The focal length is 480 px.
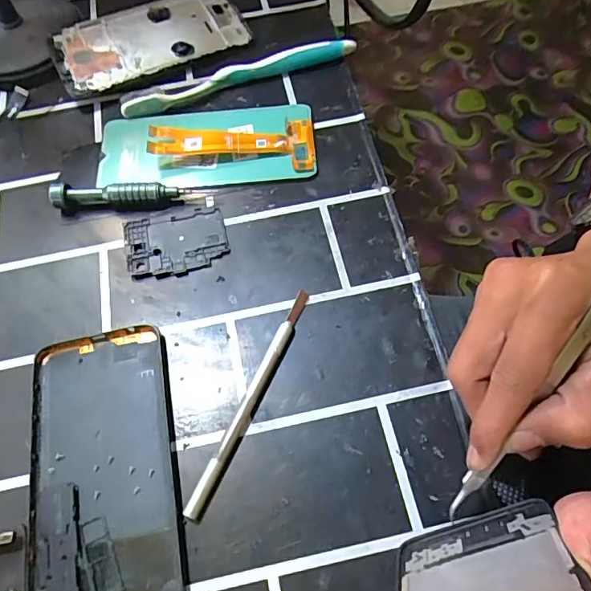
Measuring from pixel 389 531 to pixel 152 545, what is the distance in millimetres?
120

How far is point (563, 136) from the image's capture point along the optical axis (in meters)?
1.38

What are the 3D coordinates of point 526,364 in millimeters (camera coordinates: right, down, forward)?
(93, 28, 194)

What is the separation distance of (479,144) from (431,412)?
132.0cm

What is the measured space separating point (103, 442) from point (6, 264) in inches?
5.71

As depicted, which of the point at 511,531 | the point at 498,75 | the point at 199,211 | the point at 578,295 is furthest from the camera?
the point at 498,75

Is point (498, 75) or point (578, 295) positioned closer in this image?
point (578, 295)

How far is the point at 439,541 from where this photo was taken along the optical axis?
0.23 metres

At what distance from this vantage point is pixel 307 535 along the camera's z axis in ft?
0.80

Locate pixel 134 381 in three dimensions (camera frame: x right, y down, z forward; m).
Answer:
(-0.094, 0.050, 0.283)

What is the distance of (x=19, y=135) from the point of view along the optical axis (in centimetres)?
37.8

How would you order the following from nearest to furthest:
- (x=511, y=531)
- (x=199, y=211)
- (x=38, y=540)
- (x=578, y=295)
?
1. (x=578, y=295)
2. (x=511, y=531)
3. (x=38, y=540)
4. (x=199, y=211)

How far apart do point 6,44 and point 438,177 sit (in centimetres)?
115.2

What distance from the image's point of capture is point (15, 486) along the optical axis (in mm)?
262

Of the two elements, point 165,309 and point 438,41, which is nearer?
point 165,309

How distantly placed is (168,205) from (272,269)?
88mm

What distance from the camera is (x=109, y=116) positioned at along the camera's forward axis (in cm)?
38.1

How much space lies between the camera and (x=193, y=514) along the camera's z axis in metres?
0.24

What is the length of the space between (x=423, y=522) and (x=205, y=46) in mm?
384

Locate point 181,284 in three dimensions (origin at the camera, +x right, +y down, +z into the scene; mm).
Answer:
(-73, -7, 311)

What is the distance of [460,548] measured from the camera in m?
0.22

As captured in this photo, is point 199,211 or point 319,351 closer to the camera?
point 319,351

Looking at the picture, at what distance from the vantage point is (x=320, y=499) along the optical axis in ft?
0.82
